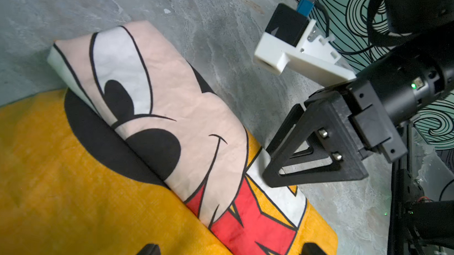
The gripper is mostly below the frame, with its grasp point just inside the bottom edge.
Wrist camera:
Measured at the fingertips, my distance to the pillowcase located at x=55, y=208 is 4.6 inches.
